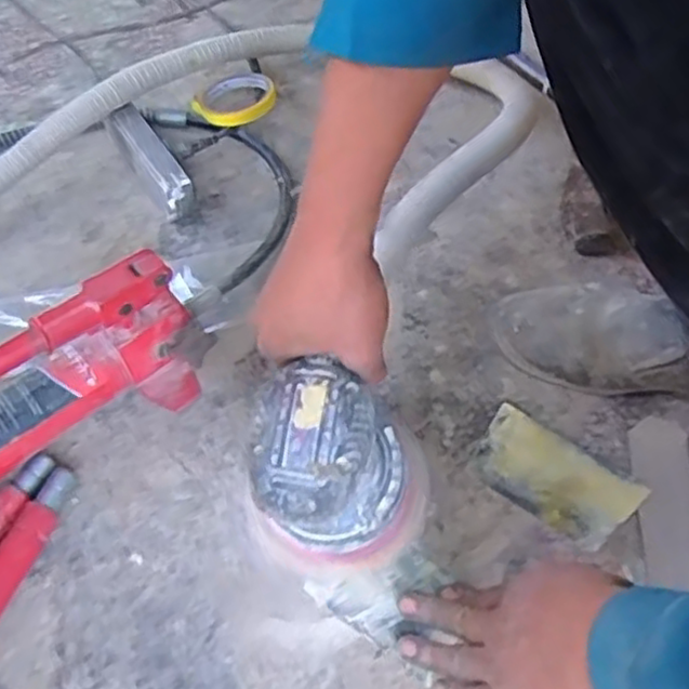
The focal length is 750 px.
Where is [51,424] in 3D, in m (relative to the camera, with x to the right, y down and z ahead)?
(-0.234, 0.062, 0.600)

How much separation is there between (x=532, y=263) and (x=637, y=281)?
0.103 meters

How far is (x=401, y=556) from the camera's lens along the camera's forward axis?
23.77 inches

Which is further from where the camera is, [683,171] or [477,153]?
[477,153]

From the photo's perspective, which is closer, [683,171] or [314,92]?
[683,171]

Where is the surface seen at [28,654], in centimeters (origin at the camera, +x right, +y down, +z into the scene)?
(-23.1, 22.4, 57.1)

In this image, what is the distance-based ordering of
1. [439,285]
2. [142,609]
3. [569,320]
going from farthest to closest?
[439,285]
[569,320]
[142,609]

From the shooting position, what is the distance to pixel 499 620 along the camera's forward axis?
0.503 metres

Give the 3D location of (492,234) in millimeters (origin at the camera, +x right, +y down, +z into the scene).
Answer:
(155, -117, 779)

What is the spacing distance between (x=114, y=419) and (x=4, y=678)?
0.676 feet

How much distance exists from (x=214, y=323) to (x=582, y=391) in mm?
342

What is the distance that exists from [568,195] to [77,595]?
1.908ft

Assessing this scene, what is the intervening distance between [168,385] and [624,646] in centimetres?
44.2

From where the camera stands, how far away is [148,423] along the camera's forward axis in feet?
2.181

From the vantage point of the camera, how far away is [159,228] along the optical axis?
77.6cm

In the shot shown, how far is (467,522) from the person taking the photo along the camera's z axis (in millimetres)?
618

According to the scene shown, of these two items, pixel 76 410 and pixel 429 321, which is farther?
pixel 429 321

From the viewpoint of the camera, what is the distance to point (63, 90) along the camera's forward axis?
0.902 meters

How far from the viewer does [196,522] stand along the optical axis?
617 millimetres

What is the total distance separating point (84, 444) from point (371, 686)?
0.988ft

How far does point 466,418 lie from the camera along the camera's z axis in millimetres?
666

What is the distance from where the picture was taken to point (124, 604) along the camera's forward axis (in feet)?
1.929

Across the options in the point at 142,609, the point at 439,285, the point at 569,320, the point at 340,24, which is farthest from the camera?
the point at 439,285
